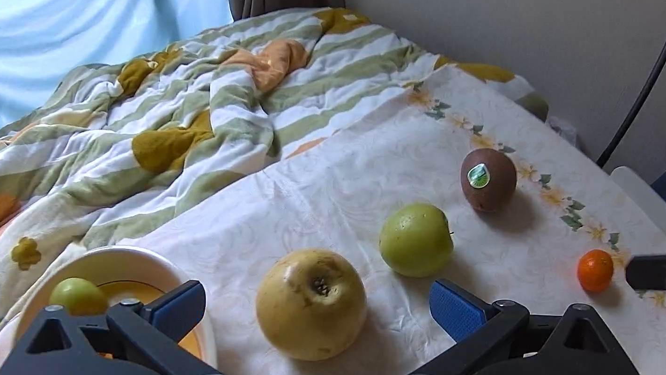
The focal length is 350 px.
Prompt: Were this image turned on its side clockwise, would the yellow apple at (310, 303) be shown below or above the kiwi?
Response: above

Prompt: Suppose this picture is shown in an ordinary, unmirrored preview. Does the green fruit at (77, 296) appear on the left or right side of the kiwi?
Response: left

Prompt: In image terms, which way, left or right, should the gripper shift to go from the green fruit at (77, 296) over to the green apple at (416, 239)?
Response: right

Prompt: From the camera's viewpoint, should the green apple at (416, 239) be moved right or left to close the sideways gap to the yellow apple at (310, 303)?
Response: left

